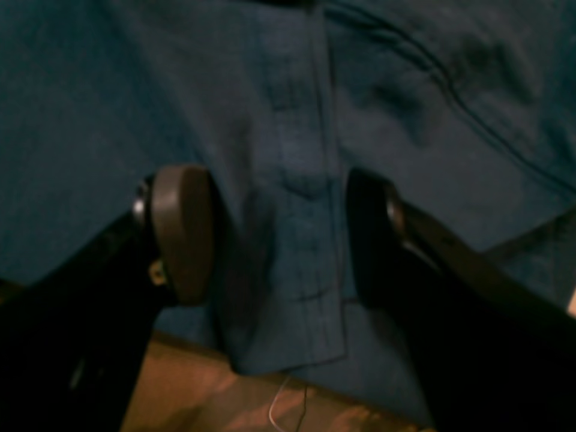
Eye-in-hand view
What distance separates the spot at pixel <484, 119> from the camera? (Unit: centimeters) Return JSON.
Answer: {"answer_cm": 11.8}
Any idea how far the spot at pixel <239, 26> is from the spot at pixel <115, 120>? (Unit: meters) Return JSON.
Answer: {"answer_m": 0.050}
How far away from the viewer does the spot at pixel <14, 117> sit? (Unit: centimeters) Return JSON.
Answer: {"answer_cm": 10.3}
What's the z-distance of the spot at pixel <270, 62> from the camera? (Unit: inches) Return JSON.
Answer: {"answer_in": 4.1}
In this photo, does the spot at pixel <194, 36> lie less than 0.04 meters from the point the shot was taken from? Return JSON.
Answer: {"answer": false}
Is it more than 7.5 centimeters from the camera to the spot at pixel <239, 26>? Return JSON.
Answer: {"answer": true}
